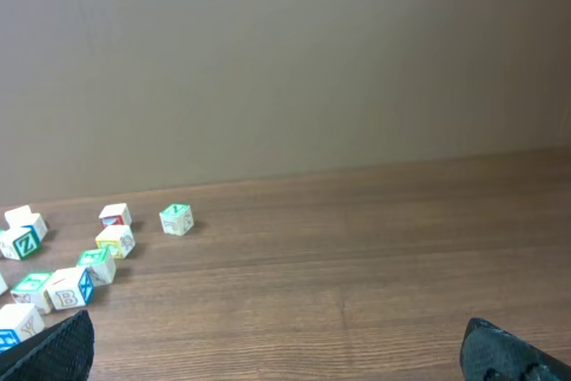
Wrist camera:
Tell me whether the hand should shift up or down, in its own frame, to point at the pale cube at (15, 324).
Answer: Down
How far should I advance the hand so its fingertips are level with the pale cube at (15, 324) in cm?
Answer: 17.9 cm
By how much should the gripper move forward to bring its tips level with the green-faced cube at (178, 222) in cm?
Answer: 35.7 cm
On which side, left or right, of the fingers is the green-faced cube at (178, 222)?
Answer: Left
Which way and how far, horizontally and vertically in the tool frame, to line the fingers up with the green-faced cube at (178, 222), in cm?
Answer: 12.9 cm to the left; 16.2 cm down
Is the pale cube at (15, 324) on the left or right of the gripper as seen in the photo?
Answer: Left
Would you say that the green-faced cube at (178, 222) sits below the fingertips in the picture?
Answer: No
